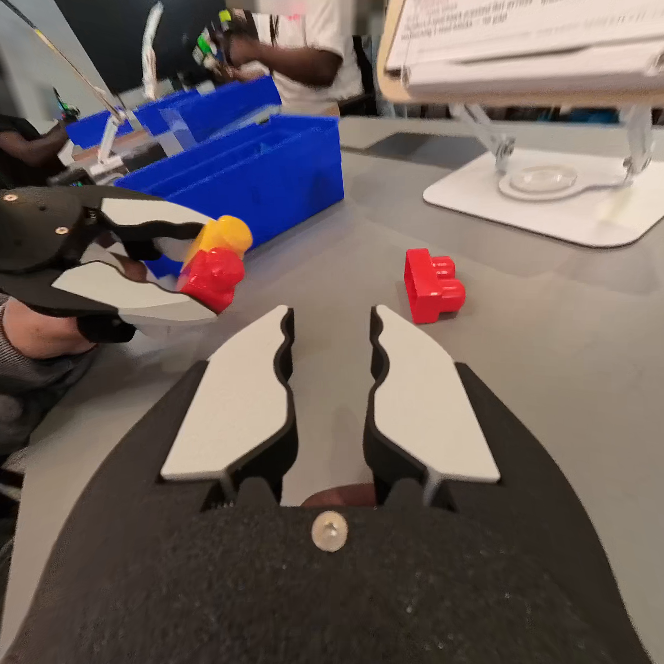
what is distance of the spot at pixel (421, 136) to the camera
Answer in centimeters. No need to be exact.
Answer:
about 54 cm
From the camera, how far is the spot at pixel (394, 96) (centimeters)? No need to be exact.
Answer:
about 31 cm
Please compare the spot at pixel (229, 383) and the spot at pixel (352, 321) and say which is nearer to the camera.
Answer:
the spot at pixel (229, 383)
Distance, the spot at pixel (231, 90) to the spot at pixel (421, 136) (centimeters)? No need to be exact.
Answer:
about 56 cm
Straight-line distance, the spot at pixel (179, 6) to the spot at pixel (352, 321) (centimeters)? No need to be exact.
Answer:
about 419 cm
